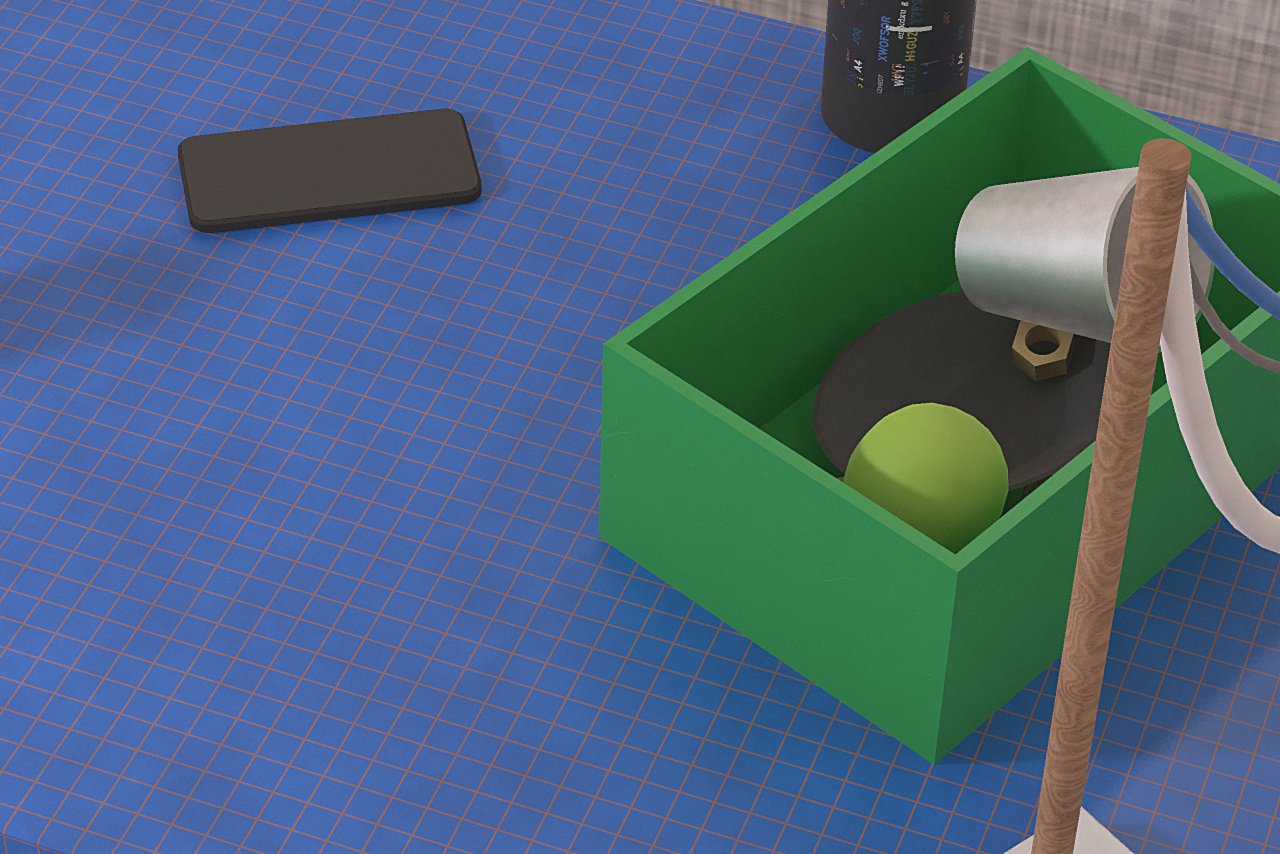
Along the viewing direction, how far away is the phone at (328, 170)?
1.79 m
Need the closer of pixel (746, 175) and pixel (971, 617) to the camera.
pixel (971, 617)
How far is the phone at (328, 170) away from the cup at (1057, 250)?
0.42 m
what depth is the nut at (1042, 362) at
1.61 m
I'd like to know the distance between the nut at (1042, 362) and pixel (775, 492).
0.18 m
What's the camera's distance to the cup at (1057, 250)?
1.55 m
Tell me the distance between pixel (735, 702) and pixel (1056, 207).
0.26 m
